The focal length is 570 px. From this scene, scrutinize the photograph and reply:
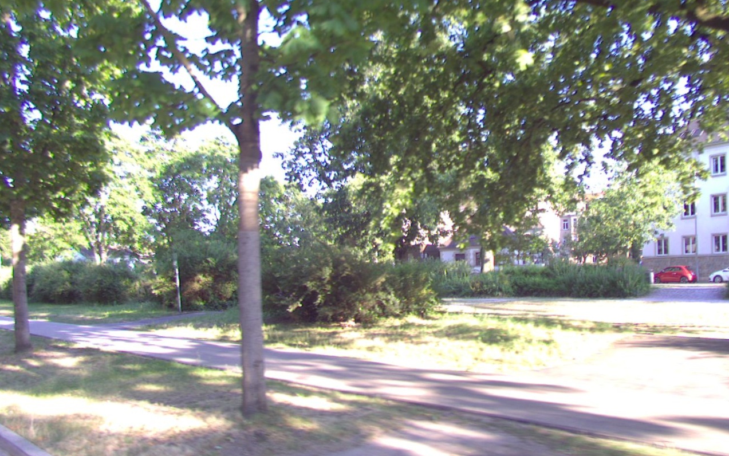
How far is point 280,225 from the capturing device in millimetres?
75432

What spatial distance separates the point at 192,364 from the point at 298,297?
4112 millimetres

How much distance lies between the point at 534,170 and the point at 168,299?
46.3ft

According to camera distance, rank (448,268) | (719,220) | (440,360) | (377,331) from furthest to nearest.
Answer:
(719,220), (448,268), (377,331), (440,360)

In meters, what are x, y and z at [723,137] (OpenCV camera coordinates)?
(8.93, -2.22, 13.52)

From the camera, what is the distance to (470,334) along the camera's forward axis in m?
9.97

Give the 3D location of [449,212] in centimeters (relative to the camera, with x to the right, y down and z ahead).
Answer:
(152, -26, 1008)

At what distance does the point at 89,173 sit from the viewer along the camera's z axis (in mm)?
12016

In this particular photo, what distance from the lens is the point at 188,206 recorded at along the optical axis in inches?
3120

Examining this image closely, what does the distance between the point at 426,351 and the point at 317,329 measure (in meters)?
4.28

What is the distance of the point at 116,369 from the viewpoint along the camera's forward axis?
908cm

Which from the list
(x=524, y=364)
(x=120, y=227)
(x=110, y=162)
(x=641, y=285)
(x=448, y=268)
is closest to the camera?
(x=524, y=364)

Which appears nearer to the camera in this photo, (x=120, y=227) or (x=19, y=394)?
(x=19, y=394)

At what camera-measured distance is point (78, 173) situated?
12620mm

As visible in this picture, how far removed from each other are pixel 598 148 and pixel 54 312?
2581cm

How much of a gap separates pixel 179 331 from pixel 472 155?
9273mm

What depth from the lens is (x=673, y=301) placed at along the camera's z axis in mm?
24806

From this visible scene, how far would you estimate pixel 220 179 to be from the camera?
80089 millimetres

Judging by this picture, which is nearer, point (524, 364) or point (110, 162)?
point (524, 364)

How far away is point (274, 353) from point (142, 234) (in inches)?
2793

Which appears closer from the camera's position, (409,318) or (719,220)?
(409,318)

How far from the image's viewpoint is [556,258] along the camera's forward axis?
3075 centimetres

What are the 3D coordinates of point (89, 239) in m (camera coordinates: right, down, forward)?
(-35.90, 1.60, 80.01)
